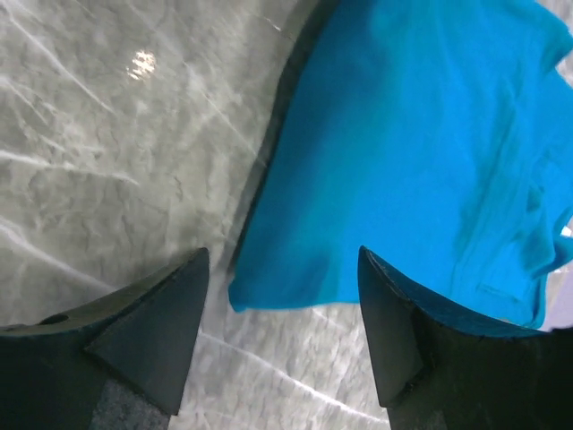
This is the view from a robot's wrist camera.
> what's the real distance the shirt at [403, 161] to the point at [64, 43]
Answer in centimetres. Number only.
15.8
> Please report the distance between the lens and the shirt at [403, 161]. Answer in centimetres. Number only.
19.3
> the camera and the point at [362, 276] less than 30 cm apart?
yes
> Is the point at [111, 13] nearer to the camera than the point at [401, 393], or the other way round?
point at [401, 393]
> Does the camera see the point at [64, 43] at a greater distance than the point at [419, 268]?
no
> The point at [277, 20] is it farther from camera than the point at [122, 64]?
yes
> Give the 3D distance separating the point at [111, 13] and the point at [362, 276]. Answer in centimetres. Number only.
12.4
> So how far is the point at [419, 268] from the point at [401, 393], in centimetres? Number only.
15.3
